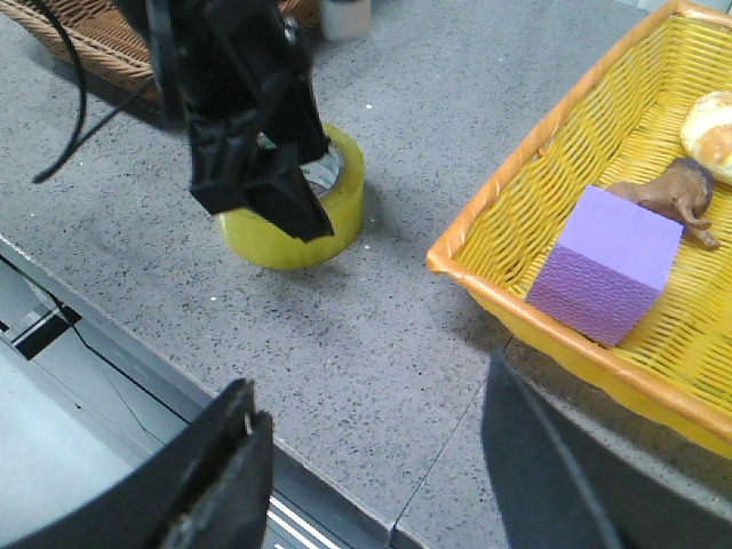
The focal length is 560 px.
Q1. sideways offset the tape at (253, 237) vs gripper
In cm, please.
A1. left 7.8 centimeters

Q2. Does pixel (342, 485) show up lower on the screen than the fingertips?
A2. yes

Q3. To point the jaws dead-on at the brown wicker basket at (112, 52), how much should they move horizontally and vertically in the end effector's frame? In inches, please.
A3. left 7.9 inches / up 2.7 inches

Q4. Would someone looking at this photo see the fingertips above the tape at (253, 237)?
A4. no

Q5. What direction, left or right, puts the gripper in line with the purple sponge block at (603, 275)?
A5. right

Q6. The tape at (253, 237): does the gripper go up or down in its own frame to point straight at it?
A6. down

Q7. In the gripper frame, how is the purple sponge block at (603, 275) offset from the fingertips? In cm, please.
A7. right 12.8 centimeters / down 4.6 centimeters / forward 19.2 centimeters

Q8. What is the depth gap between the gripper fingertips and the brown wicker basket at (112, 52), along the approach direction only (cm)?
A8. 37.4 centimeters

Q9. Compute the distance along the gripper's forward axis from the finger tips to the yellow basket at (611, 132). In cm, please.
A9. 37.0 centimeters

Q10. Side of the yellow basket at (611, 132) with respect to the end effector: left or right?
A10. right

